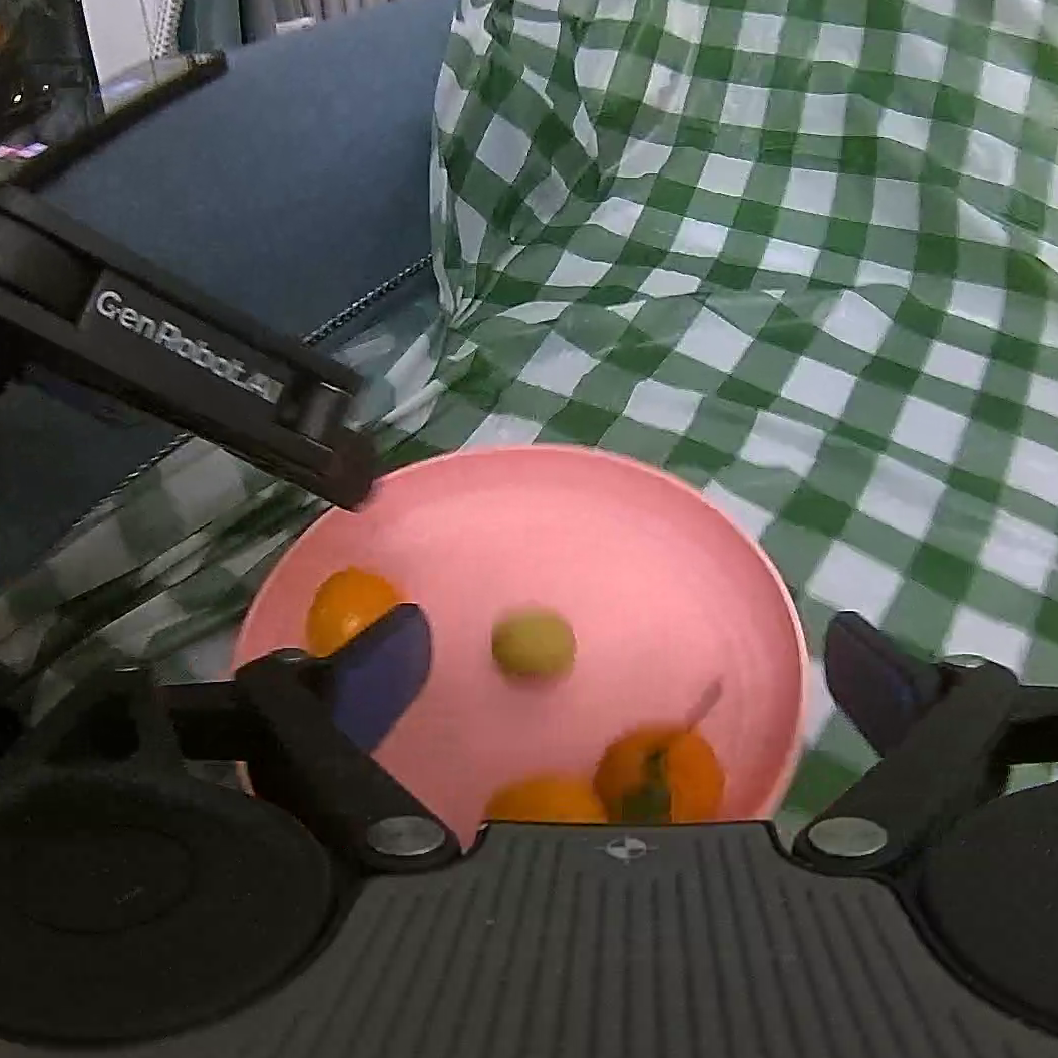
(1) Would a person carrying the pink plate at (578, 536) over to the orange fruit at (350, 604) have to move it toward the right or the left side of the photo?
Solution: left
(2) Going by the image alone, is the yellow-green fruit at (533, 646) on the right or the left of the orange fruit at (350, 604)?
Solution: right
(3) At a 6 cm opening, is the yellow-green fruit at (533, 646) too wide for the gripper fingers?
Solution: nope
